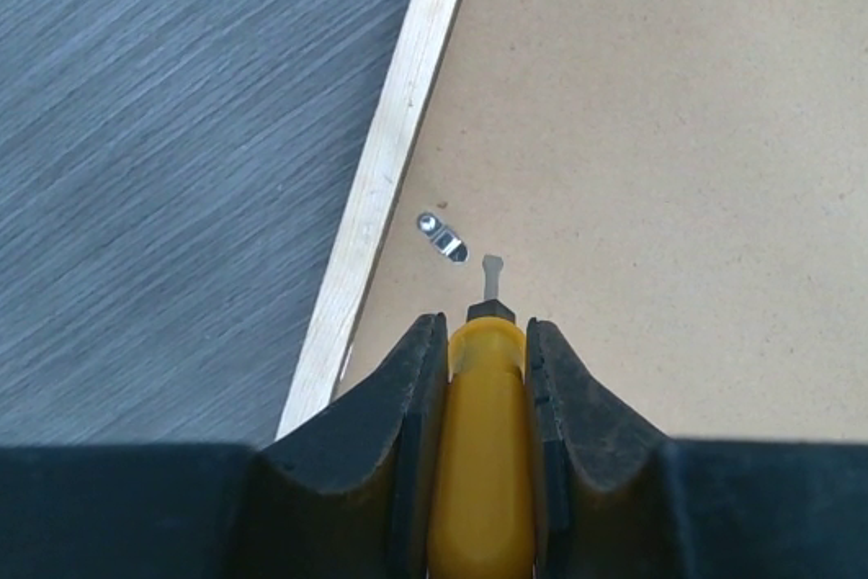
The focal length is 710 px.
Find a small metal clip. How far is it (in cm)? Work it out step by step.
Pixel: (438, 233)
Edge pixels: (420, 215), (464, 259)
Apparent size = √((464 - 420)² + (259 - 215)²) = 62 px
Actual size ≈ 2.3 cm
Distance from the camera = focal length × actual size / apparent size = 710 × 2.3 / 62 = 26.3 cm
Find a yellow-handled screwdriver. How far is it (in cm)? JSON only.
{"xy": [481, 537], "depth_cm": 8.8}
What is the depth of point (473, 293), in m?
0.26
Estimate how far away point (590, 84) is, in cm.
25.0
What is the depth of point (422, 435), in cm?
8.6
